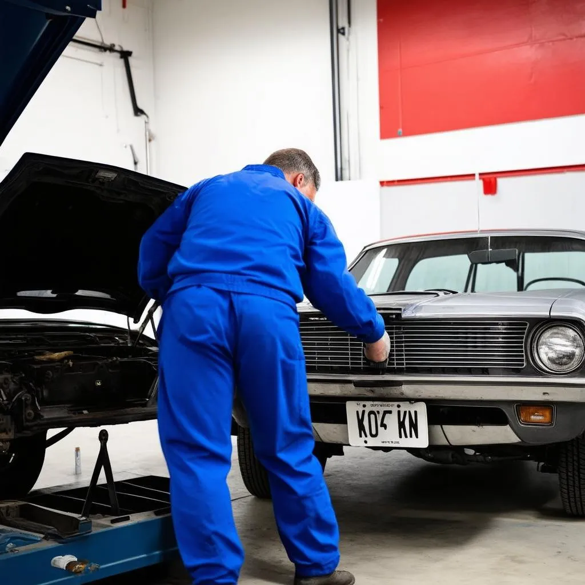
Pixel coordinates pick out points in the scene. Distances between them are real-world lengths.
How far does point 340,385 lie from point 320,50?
7.86 meters

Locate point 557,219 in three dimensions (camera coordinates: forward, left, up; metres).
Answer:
(8.71, -2.90, 0.80)

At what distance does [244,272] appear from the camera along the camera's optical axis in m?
2.69

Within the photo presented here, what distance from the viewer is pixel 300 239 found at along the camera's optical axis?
9.50 feet

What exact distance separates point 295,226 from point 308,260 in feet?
0.49

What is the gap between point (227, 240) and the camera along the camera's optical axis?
2744 mm

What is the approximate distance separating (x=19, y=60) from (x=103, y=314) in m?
9.42

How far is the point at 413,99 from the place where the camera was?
973 cm

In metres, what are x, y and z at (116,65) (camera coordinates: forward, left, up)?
(12.02, 2.67, 3.43)

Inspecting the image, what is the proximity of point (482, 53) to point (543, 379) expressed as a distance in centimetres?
682

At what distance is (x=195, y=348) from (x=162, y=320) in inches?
9.0

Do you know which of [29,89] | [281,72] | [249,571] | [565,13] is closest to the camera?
[29,89]

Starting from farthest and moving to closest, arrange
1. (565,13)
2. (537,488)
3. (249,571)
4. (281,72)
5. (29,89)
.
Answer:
(281,72) > (565,13) > (537,488) > (249,571) > (29,89)

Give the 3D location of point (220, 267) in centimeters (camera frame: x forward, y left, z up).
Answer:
(270, 25, 8)

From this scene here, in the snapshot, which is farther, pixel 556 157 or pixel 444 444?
pixel 556 157

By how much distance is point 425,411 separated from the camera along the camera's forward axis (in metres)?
3.45

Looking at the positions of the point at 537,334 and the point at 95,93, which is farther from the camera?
the point at 95,93

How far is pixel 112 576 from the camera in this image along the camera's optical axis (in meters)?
3.14

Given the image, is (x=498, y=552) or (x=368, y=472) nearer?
(x=498, y=552)

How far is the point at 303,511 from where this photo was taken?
278cm

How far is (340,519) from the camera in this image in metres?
3.92

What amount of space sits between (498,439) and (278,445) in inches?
44.2

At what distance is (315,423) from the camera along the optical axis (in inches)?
147
